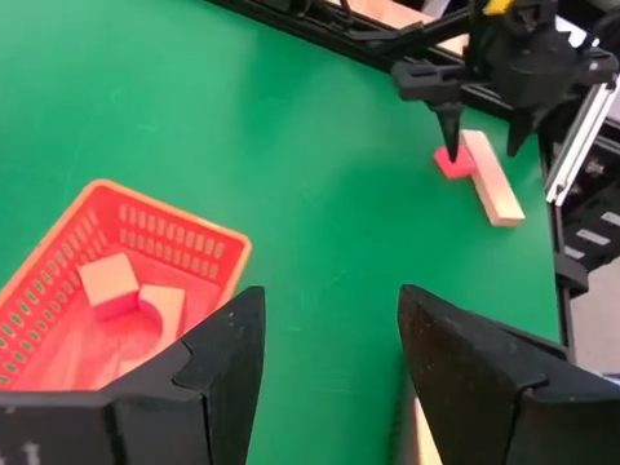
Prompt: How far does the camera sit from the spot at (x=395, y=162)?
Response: Around 42.9 cm

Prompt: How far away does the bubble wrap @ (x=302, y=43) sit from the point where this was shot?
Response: I can't tell, because I don't see any bubble wrap.

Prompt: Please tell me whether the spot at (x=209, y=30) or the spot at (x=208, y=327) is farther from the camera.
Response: The spot at (x=209, y=30)

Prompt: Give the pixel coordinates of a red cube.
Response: (x=457, y=169)

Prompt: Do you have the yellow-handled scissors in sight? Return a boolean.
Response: False

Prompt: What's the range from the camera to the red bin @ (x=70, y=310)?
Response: Around 26.8 cm

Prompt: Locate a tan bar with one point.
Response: (x=494, y=191)

